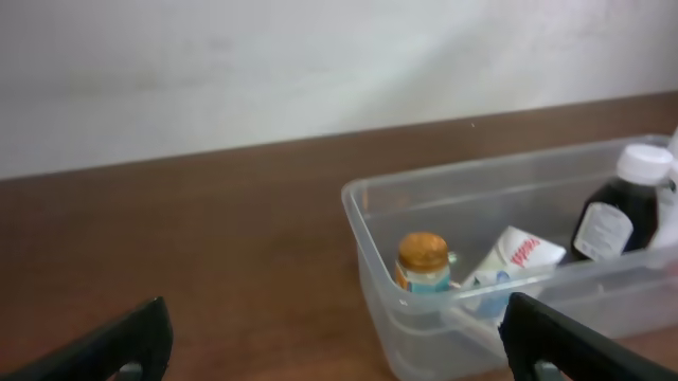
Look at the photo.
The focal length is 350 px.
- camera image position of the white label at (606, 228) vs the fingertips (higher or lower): Higher.
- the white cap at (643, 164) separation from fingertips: 0.29 m.
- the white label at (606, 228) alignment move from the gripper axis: Right by 0.23 m and down by 0.09 m.
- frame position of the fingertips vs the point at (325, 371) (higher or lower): Higher.
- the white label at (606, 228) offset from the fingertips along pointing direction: 0.18 m.
